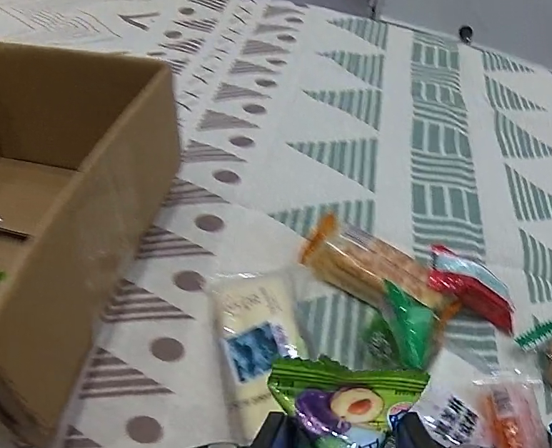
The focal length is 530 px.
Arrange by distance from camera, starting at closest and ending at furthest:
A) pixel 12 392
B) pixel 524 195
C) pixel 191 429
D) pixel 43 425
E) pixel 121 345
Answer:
pixel 12 392 < pixel 43 425 < pixel 191 429 < pixel 121 345 < pixel 524 195

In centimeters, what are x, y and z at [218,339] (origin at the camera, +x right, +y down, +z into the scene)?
(-3.2, 6.2, 28.3)

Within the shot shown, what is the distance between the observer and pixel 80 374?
0.847 ft

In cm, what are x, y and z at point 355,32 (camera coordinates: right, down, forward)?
(8.5, -22.2, 58.0)

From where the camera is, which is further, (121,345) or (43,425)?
(121,345)

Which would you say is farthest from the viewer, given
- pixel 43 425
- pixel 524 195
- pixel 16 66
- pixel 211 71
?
pixel 211 71

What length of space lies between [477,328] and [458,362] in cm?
4.9

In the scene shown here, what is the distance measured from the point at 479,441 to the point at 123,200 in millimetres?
213

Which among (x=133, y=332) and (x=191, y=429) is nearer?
(x=191, y=429)

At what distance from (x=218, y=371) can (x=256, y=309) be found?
0.038 m

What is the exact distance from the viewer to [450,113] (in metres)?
0.483

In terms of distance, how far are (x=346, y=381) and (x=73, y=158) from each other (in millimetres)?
281

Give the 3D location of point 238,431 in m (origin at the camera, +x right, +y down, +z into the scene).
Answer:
(-0.020, 0.101, 0.247)

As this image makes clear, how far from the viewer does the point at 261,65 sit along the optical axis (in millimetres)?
497

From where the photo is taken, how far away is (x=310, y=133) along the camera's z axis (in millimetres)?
433

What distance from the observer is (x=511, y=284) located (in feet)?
1.112

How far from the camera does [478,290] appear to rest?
0.302 meters

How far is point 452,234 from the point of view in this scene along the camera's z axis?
36.9cm

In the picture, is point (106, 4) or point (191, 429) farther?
point (106, 4)

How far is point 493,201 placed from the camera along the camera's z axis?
1.315 feet

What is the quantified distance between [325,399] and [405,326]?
0.136m

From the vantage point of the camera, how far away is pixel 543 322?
0.318 meters

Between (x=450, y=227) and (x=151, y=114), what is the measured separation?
0.227 meters
